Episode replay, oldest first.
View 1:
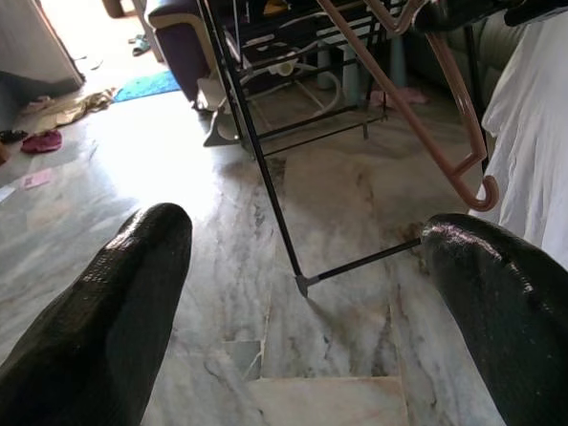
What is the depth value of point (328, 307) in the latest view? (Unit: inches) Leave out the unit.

38.0

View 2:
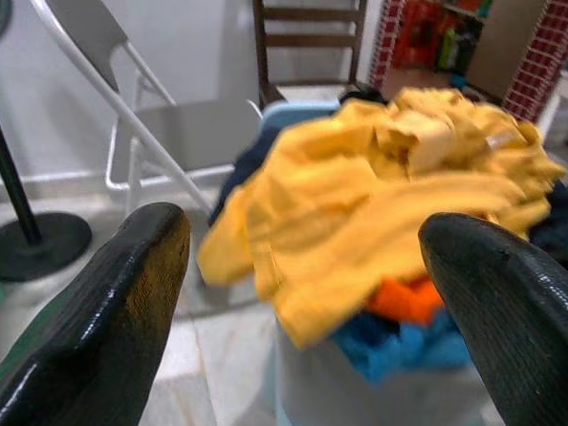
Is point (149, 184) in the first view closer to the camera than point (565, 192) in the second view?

Nope

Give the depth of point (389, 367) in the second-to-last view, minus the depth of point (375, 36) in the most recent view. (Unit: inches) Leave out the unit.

-20.7

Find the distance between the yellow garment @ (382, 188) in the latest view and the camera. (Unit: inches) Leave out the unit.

12.0

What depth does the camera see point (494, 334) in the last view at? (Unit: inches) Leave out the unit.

2.9

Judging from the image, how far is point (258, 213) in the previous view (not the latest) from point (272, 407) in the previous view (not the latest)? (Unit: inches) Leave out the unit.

23.8

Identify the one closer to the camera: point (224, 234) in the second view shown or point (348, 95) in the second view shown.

point (224, 234) in the second view shown

